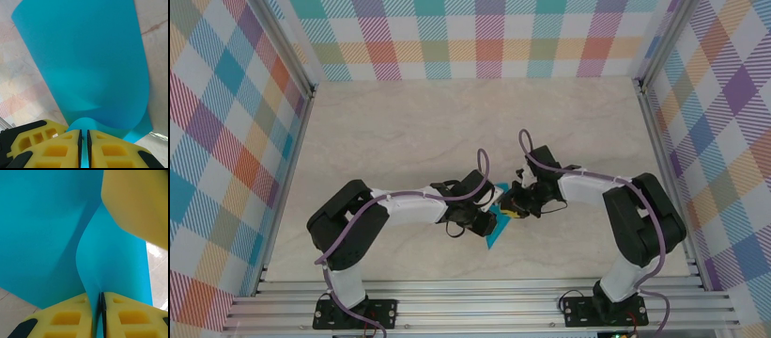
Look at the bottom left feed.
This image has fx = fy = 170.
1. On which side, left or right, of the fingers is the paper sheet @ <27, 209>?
Left.
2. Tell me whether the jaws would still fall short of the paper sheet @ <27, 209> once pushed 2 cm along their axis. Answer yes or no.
No.
